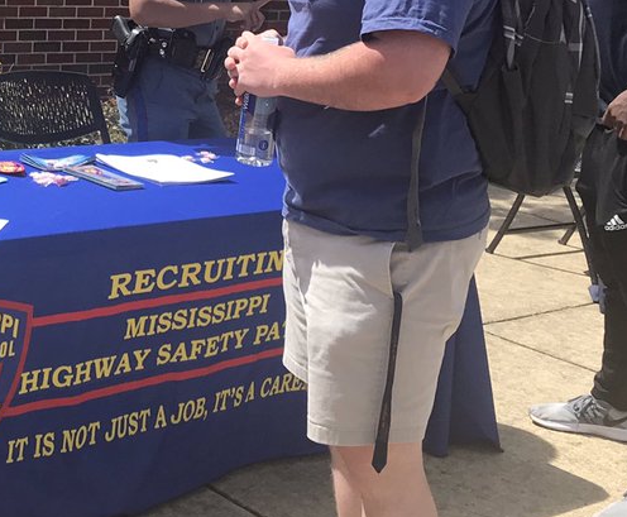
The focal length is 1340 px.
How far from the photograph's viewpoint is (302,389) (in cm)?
416

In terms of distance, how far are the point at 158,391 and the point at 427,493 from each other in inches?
46.5

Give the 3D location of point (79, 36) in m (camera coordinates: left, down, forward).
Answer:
(1.57, -1.49, 8.84)

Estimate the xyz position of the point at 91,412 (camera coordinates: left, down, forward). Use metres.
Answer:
(0.58, 0.40, 3.49)

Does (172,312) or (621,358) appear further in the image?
(621,358)

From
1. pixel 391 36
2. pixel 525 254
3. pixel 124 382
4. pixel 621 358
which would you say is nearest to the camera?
pixel 391 36

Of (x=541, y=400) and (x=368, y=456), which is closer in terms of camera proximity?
(x=368, y=456)

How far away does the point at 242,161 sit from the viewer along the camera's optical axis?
13.8 ft

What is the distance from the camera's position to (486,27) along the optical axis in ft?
8.18

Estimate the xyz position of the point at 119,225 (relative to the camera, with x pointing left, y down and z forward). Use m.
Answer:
(0.49, -0.08, 3.38)

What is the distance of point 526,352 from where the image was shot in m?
5.54

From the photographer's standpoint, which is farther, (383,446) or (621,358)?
(621,358)

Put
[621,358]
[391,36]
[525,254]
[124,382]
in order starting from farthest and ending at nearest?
[525,254]
[621,358]
[124,382]
[391,36]

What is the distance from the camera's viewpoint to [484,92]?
8.21 ft

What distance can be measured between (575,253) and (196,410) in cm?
400

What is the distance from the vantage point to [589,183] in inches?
160

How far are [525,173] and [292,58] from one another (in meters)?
0.49

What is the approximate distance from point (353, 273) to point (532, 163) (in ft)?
1.30

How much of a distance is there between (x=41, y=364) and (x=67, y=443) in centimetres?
25

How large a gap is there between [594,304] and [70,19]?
4201 mm

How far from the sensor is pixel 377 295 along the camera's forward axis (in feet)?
8.36

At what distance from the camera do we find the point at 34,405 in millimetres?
3351

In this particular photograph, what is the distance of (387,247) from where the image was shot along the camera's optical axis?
8.27 ft
